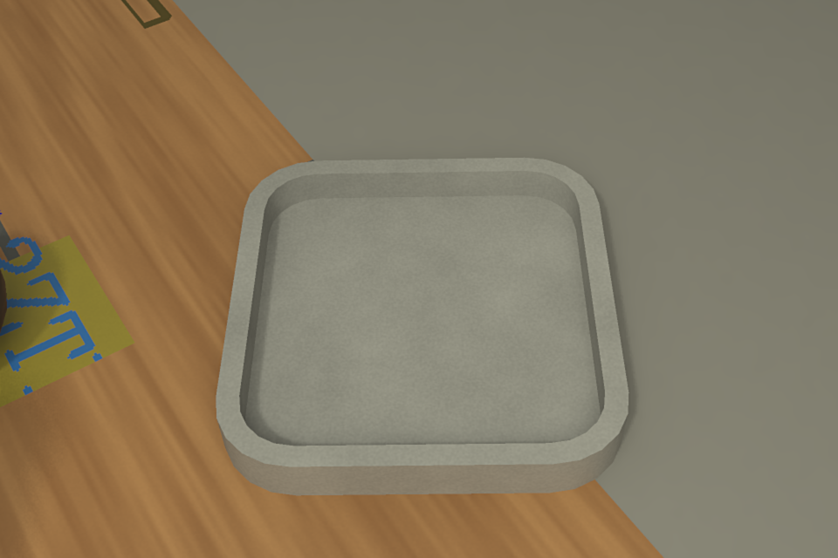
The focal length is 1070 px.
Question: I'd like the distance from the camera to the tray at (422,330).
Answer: 27.7 centimetres.

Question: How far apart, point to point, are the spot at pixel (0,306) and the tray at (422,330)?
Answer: 10.5 centimetres.

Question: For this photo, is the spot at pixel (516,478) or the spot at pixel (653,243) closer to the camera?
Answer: The spot at pixel (516,478).

